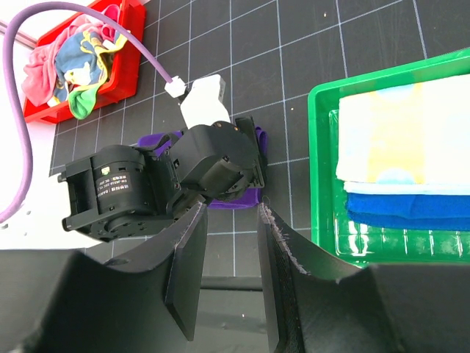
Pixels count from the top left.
Prompt: What's the forward offset of the royal blue towel located at (438, 212) from the fingertips along the tool axis? A rough figure will do.
Response: about 0.10 meters

Prompt: I'd like the distance from the camera to the green tray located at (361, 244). A rough figure will do.
Response: about 0.38 meters

Prompt: The royal blue towel located at (438, 212) is on the left or the right of the end effector?
Response: right

Prompt: How far must the arm move sideways so the gripper is aligned with the purple towel located at (252, 196)? A rough figure will do.
Response: right: 0.03 meters

Prompt: how far sideways is the green tray from the tool tip
A rough figure will do.
Response: right: 0.17 meters

